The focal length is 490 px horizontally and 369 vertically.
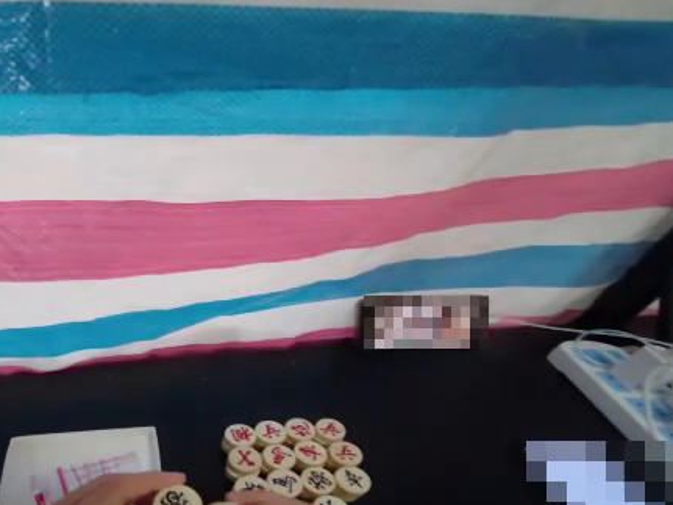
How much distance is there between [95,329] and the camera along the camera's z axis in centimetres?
35.2

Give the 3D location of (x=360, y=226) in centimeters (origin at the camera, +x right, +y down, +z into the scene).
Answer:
(1.4, -2.5, 39.7)

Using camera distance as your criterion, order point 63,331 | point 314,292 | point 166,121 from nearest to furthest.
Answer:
point 166,121 < point 63,331 < point 314,292

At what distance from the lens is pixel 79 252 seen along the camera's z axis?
299 millimetres

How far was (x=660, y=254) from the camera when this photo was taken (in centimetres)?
68.4

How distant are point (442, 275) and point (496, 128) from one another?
25.0 centimetres

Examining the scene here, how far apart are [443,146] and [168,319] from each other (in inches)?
10.19

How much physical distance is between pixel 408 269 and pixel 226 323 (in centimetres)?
19.8

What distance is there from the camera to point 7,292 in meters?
0.28

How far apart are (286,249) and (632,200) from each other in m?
0.38

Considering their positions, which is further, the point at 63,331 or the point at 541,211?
the point at 541,211

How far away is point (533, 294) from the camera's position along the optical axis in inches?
26.24

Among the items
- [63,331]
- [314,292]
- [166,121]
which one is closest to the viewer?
[166,121]

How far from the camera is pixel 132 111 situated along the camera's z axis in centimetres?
24.7

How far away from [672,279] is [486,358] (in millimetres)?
230

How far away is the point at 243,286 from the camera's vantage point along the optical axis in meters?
0.39

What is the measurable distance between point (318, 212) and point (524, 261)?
1.046ft

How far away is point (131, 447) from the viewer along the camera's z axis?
361 millimetres

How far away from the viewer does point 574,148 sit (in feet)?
1.47

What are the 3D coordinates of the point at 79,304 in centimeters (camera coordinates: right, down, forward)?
(-18.3, 4.9, 32.0)

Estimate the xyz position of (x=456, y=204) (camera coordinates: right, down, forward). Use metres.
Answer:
(0.087, -0.048, 0.441)
